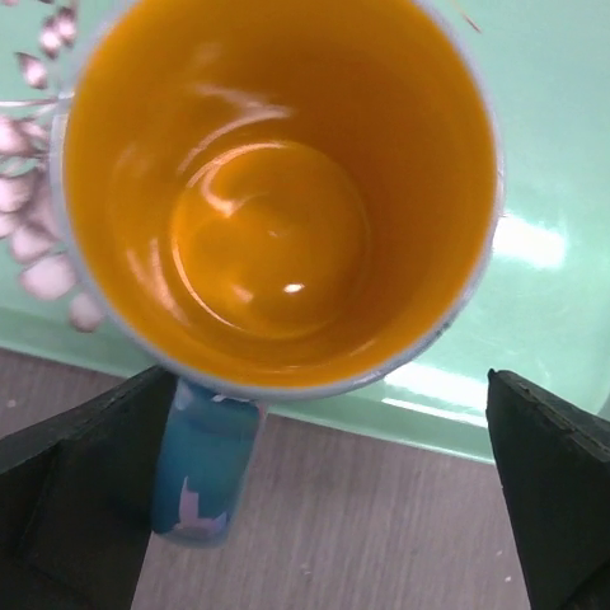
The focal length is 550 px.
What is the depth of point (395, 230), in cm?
14.0
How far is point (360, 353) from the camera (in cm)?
11.2
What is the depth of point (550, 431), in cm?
10.2
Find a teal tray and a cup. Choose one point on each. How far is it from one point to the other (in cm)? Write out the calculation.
Teal tray: pixel (608, 73), depth ≈ 23.8 cm
Cup: pixel (275, 178), depth ≈ 14.7 cm
Gap across the image ≈ 15.1 cm
Depth gap = 23.8 - 14.7 = 9.1 cm
Total distance = √(gap across the image² + depth gap²) = √(15.1² + 9.1²) = 17.6 cm
